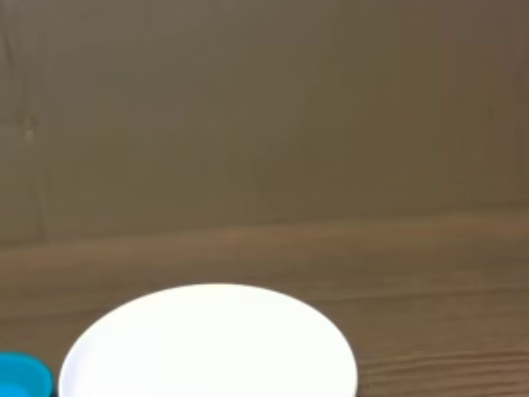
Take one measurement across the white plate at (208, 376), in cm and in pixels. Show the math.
Real size: about 18.1 cm
Opposite edges: (59, 390), (355, 380)
Size in pixels = sqrt((355 - 59)^2 + (390 - 380)^2) = 296 px
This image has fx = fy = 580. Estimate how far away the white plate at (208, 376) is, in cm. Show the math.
Distance from the camera = focal length * real size / size in pixels = 580 * 18.1 / 296 = 35.5 cm
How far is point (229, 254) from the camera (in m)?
0.573
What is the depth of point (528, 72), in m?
0.571
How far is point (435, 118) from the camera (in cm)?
59.1
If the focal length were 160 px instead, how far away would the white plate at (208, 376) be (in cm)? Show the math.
Distance from the camera = focal length * real size / size in pixels = 160 * 18.1 / 296 = 9.8 cm
